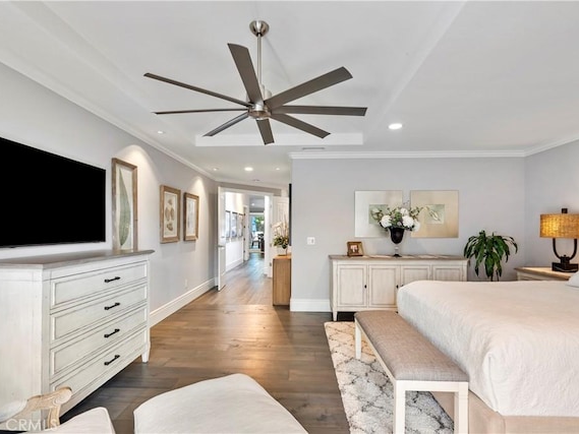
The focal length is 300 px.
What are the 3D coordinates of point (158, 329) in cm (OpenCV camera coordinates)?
(-165, 141, 379)

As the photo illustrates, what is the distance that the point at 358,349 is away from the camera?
293 centimetres

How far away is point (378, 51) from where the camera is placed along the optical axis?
2268mm

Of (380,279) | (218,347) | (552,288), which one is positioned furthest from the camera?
(380,279)

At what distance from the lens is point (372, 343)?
223 centimetres

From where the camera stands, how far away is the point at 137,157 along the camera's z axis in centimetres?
367

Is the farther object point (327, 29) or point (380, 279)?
point (380, 279)

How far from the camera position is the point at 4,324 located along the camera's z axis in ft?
5.67

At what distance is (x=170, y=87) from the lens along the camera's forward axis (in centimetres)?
284

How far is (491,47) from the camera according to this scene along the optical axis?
6.26ft

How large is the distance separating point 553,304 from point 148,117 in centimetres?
381

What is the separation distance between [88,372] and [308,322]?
103 inches

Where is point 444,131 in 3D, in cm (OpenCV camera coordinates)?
(183, -101, 361)

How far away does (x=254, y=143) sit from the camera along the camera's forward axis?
4161 mm

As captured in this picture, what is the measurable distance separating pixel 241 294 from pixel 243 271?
9.69ft

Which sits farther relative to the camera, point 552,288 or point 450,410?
point 552,288

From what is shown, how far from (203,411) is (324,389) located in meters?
1.33

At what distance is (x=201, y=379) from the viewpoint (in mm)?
2591

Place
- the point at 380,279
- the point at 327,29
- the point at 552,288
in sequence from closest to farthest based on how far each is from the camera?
the point at 327,29
the point at 552,288
the point at 380,279

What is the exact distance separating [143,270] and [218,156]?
7.95 ft

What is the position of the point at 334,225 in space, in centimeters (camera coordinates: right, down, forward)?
(68, 12, 466)

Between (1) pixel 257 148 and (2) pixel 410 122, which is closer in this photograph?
(2) pixel 410 122

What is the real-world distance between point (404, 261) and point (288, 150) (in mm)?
2258
